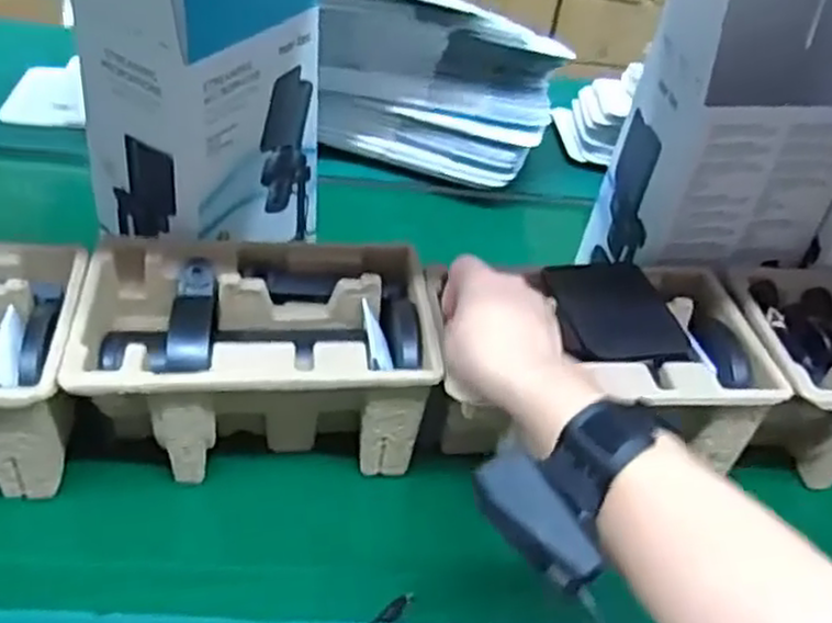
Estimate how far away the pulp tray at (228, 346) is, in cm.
54.2
